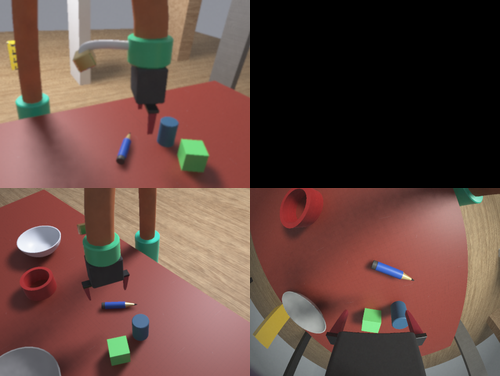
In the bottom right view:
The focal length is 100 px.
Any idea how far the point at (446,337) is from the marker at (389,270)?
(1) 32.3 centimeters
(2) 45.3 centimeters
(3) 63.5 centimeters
(2)
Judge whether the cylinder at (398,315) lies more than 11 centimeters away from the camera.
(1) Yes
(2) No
(1)
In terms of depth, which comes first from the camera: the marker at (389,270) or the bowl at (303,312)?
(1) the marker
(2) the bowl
(1)
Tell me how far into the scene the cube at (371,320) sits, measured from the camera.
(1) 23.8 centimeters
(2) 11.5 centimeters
(1)
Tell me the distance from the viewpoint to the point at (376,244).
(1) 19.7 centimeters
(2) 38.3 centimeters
(1)
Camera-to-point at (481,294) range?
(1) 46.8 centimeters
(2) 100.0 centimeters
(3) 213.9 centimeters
(2)
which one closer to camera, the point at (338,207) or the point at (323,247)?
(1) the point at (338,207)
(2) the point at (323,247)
(1)
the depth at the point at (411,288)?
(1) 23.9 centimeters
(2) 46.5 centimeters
(1)
